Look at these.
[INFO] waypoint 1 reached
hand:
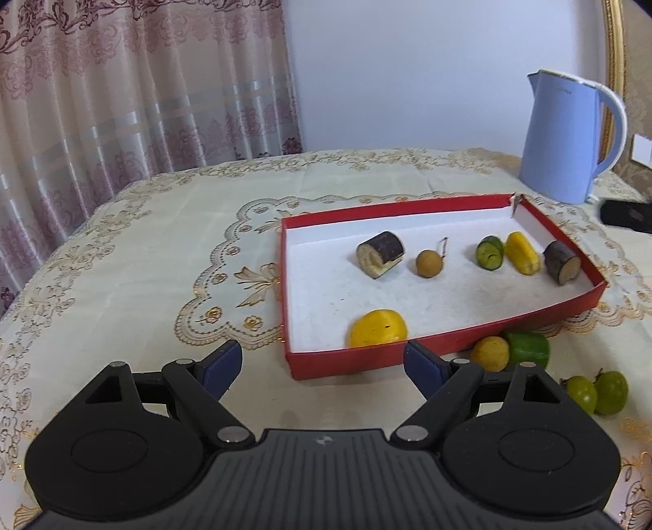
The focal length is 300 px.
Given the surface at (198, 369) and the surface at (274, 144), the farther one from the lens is the surface at (274, 144).
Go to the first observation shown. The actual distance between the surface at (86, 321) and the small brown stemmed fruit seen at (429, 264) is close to 39 centimetres.
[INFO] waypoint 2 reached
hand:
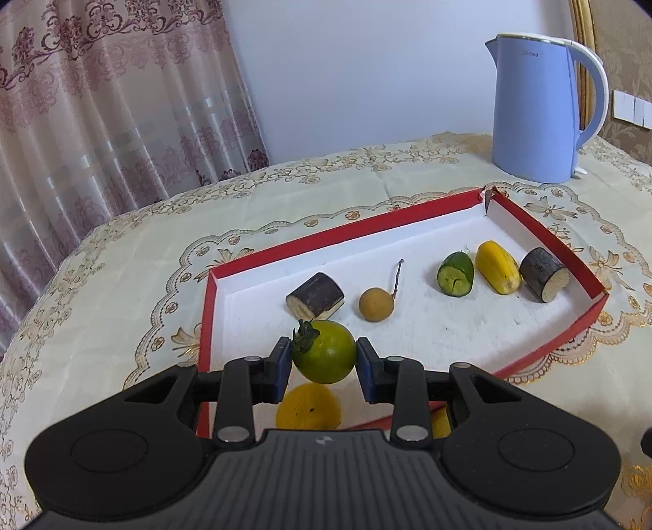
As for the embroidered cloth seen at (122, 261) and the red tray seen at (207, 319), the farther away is the embroidered cloth.
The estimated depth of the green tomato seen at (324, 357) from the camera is 13 centimetres.
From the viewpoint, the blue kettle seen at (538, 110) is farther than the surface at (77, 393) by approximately 8 centimetres.
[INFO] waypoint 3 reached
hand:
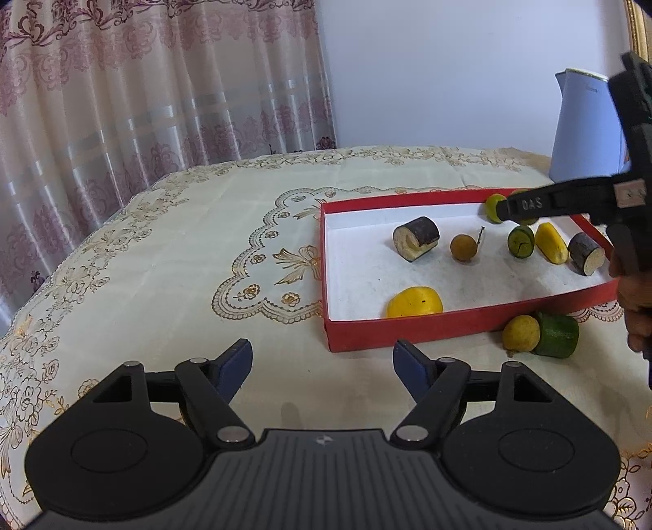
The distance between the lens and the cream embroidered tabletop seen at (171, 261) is 36 centimetres.
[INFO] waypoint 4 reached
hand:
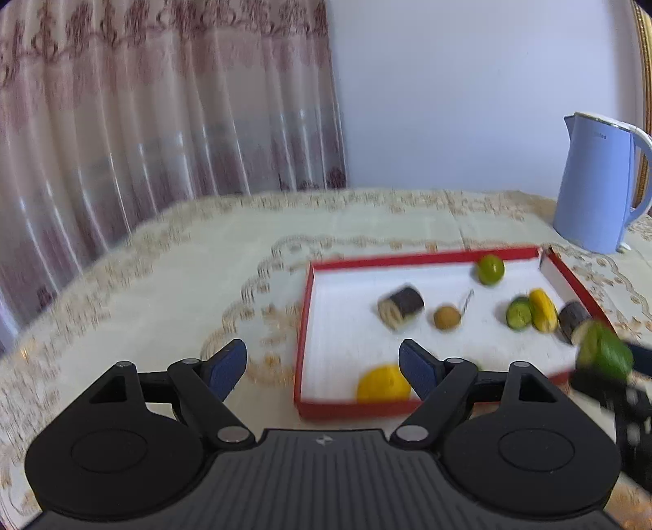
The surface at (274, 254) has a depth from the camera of 46 centimetres.
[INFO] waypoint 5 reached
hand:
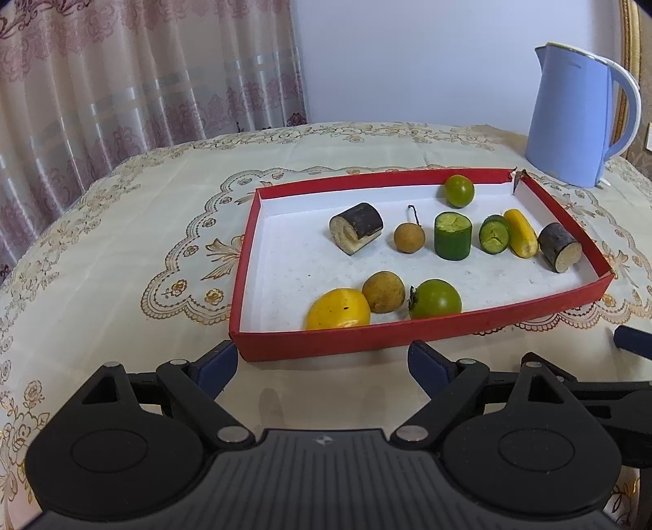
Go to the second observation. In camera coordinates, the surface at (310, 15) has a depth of 84 centimetres.
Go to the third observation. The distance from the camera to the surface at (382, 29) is 93 centimetres.
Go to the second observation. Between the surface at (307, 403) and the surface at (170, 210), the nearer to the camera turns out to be the surface at (307, 403).
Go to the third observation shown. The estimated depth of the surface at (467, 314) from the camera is 19 centimetres.
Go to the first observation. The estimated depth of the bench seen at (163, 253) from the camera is 37 centimetres.
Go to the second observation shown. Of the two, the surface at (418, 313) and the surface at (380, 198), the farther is the surface at (380, 198).
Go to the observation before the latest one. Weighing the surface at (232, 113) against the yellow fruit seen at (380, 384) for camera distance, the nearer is the yellow fruit seen at (380, 384).
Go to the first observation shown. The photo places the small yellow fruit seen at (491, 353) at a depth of 19 centimetres.
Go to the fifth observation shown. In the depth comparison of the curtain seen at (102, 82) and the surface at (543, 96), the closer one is the surface at (543, 96).
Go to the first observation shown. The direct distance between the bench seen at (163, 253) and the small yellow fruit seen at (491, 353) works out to 39 centimetres.
